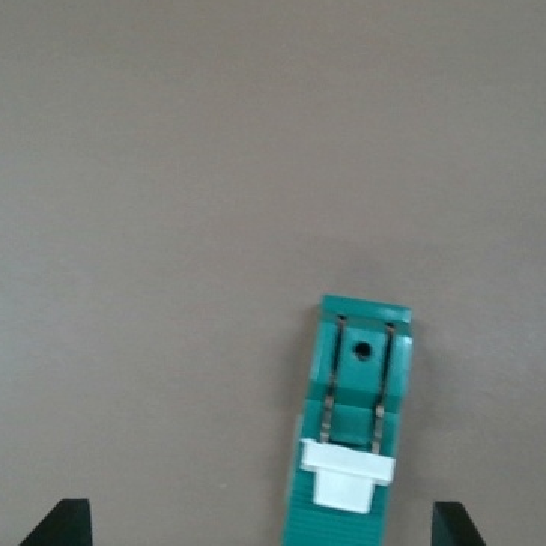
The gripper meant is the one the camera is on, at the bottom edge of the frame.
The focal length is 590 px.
Q: What lateral correction lines the TCP up with the switch in inches?
A: Right: 1.3 inches.
Q: What distance along the pointing axis separates the jaws from the switch in inches?
A: 3.8 inches.
Q: up or down, gripper frame, gripper line to the switch, how far
In inches, please.
A: Up: 0.1 inches.
